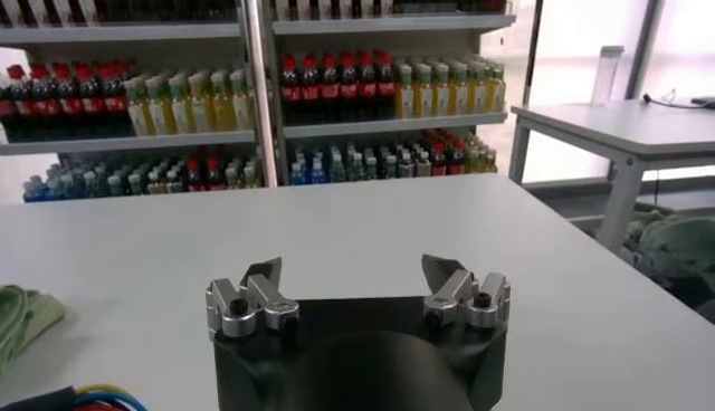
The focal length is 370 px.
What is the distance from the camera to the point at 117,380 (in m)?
0.277

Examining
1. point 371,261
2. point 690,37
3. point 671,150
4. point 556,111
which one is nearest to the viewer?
point 371,261

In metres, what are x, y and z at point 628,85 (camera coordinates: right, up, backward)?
(1.569, 0.731, -2.158)

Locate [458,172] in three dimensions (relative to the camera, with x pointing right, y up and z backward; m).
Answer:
(0.405, 0.156, -1.550)

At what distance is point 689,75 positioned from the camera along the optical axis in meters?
2.166

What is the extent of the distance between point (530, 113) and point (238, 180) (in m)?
1.090

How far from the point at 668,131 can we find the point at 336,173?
1.036m

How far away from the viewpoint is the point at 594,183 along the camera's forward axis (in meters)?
2.453

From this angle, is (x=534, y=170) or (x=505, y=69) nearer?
(x=505, y=69)

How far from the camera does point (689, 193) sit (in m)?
2.517

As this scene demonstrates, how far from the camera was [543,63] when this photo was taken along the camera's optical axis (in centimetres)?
206.2

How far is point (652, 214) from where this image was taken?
1413 millimetres

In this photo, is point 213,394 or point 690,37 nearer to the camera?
point 213,394

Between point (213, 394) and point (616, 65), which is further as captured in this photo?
point (616, 65)

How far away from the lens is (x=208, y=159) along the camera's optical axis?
1476mm

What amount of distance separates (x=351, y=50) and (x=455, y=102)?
0.510m

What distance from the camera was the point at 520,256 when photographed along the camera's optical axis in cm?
41.5

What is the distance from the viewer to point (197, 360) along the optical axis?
0.961 feet

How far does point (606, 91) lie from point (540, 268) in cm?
120.3

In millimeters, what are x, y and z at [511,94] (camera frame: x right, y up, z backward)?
(586, 452, -1445)

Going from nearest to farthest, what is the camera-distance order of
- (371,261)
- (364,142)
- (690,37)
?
(371,261), (364,142), (690,37)

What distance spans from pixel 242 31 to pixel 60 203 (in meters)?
0.825

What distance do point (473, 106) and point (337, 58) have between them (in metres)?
0.587
